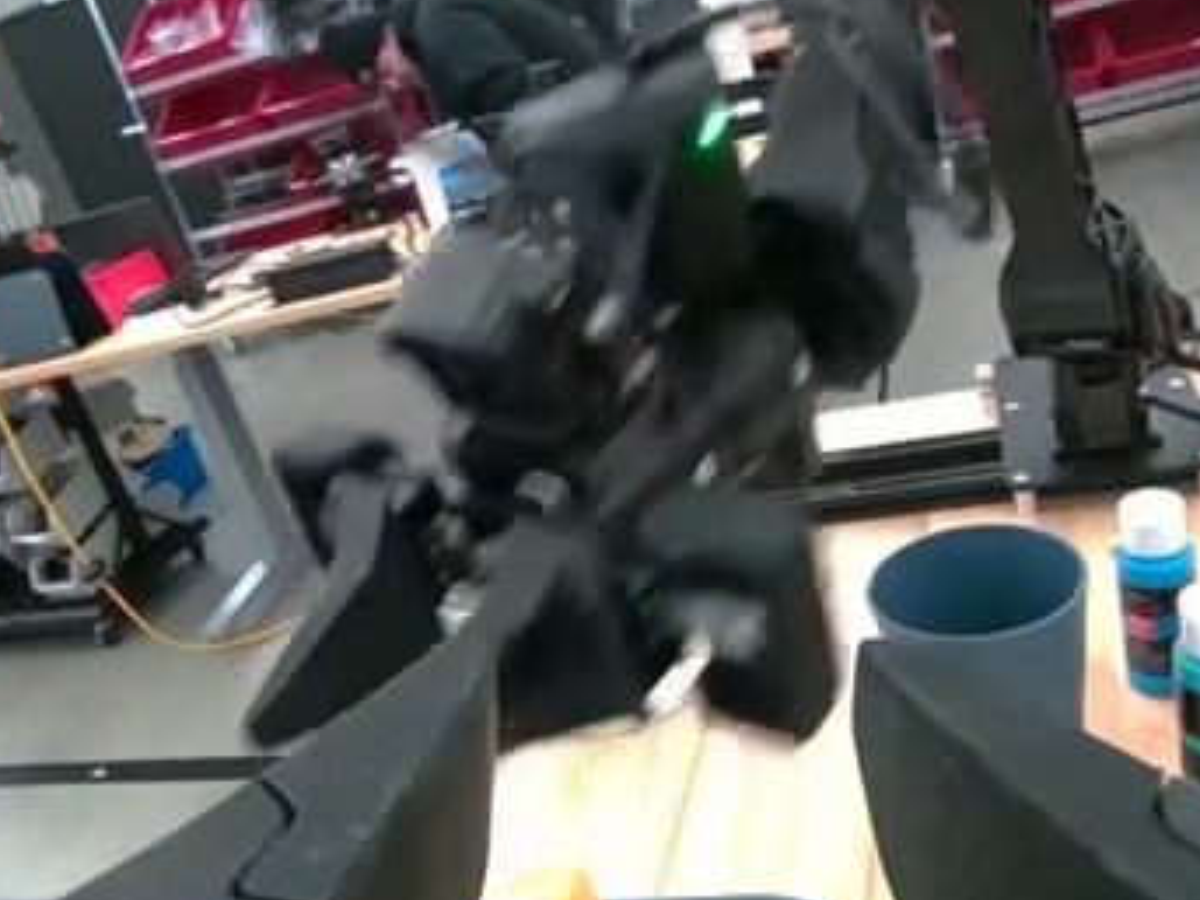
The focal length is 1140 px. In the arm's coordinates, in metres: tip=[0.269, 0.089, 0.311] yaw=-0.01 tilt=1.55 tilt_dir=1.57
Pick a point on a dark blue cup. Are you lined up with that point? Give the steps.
Dark blue cup: at (977, 590)
Going straight down, the gripper lands: below the image
Offset right in the image ≈ 0.108 m
Offset up in the image ≈ 0.343 m
Image right, in the arm's axes = (cos(yaw), sin(yaw)) = (cos(-0.01), sin(-0.01)) = (1.000, -0.010)
Image up, in the arm's axes = (-sin(yaw), cos(yaw)) = (0.010, 1.000)
Move = offset right × image right + offset up × image up = 0.108 × (1.000, -0.010) + 0.343 × (0.010, 1.000) = (0.111, 0.342) m
New position = tip + move = (0.269, 0.089) + (0.111, 0.342) = (0.380, 0.431) m
Distance to move = √(0.111² + 0.342²) = 0.360 m
Lined up (within 0.02 m)? 0.360 ≥ 0.02, so no
